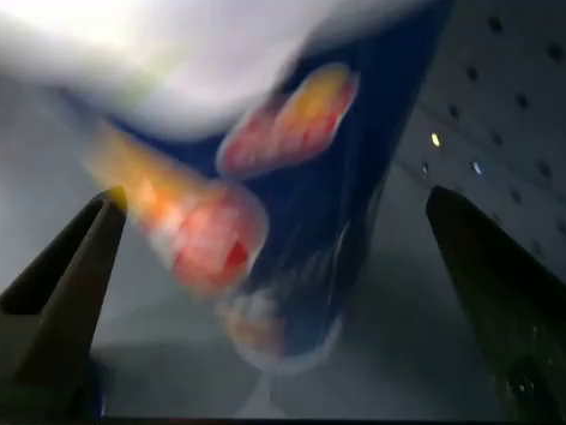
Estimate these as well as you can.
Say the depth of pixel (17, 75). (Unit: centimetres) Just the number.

34.7

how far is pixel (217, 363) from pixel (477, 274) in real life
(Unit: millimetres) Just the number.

160

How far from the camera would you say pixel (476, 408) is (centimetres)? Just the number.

20.7

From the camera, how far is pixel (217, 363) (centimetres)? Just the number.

21.8

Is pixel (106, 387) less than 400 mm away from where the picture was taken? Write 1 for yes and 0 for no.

1

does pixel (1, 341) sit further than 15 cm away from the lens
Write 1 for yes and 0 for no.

0

